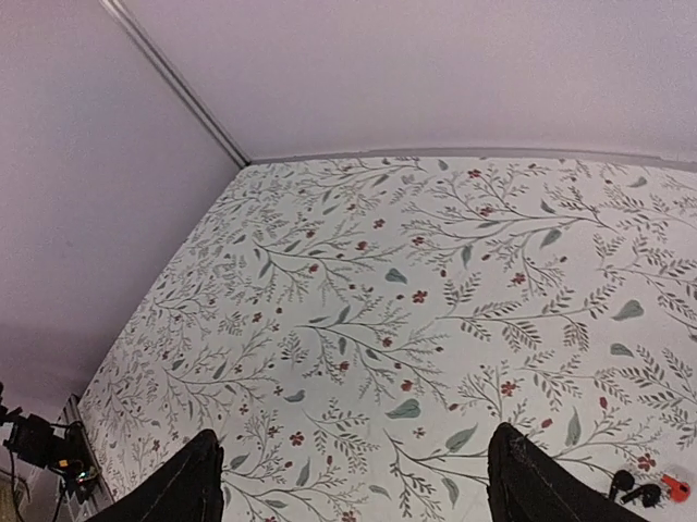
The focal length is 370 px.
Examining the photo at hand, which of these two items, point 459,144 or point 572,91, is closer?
point 572,91

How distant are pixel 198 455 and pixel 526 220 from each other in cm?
39.5

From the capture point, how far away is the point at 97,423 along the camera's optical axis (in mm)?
547

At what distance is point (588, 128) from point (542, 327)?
0.264m

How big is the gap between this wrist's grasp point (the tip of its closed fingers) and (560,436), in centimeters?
23.7

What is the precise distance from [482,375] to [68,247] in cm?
81.6

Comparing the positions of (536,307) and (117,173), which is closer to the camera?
(536,307)

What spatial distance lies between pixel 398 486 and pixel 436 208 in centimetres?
32.8

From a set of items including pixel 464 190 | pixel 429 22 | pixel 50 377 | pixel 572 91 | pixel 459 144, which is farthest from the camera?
pixel 50 377

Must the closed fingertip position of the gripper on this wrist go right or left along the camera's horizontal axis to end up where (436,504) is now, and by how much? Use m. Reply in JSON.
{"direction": "right", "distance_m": 0.069}

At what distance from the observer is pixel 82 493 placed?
1.429 feet

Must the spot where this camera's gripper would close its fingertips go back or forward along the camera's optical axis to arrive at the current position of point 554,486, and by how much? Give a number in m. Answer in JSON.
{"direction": "back", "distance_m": 0.035}

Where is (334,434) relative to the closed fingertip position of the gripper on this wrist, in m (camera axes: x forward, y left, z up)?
(0.245, 0.016, -0.121)

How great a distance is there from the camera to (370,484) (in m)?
0.290

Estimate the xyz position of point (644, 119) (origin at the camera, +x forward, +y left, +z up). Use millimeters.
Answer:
(316, -340, 162)

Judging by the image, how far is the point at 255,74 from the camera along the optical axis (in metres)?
0.620

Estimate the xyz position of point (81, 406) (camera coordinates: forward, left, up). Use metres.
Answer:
(0.616, 0.583, -0.320)

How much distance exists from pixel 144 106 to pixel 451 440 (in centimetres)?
87.4

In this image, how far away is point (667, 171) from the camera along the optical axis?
0.314 meters

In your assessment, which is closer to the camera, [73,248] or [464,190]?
[464,190]

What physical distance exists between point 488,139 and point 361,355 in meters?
0.341

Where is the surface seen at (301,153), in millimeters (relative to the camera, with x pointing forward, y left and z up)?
(773, 105, 225)

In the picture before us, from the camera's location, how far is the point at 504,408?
27.8cm

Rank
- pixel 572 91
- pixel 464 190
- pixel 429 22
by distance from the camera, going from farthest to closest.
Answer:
pixel 464 190
pixel 429 22
pixel 572 91

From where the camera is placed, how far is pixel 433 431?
0.971 ft

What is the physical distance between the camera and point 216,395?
449 mm

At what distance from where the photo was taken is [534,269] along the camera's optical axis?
0.343 m
